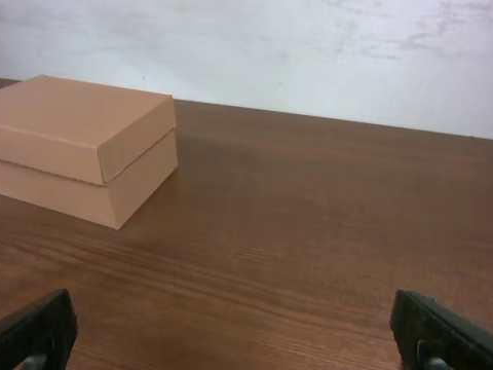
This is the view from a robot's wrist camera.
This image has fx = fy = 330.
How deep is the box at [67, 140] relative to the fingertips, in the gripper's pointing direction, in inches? Moving straight along its axis, the tool tip reaches the level of the box at [67, 140] after 8.4 inches.
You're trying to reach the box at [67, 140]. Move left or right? To bring the tool in line with the box at [67, 140], nudge it left.
